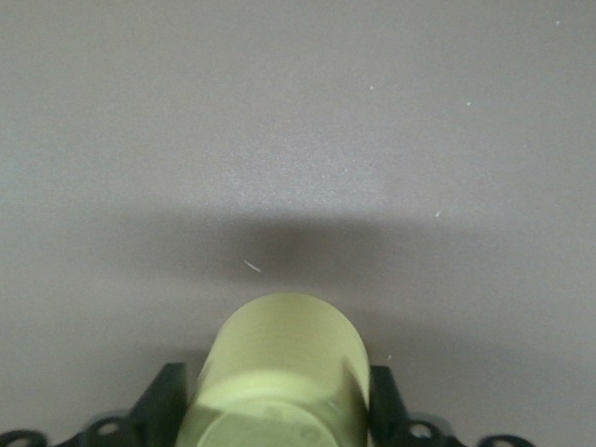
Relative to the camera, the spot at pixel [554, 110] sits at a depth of 7.9 inches.
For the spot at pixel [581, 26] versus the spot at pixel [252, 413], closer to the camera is the spot at pixel [252, 413].
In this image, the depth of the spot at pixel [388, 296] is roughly 8.0 inches.
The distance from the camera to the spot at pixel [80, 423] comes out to 8.3 inches.
